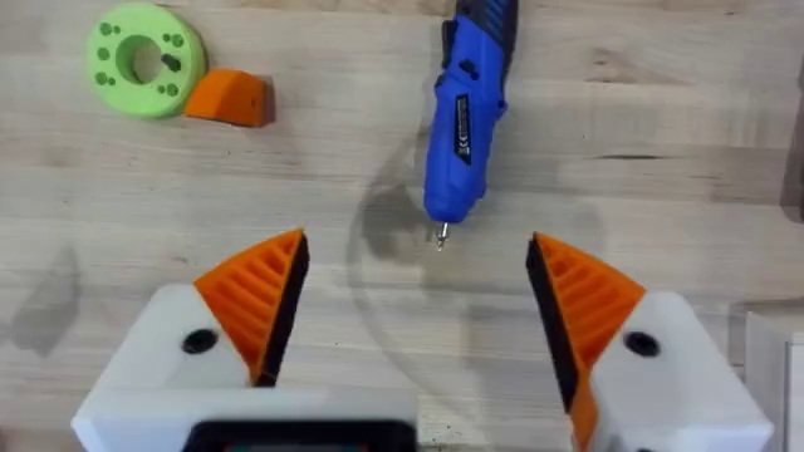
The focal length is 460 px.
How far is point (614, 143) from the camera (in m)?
0.37
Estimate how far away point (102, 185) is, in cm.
39.5
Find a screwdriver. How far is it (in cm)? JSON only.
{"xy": [479, 35], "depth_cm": 33.1}
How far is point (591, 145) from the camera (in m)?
0.37
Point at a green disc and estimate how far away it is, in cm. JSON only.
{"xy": [138, 24], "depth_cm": 35.7}
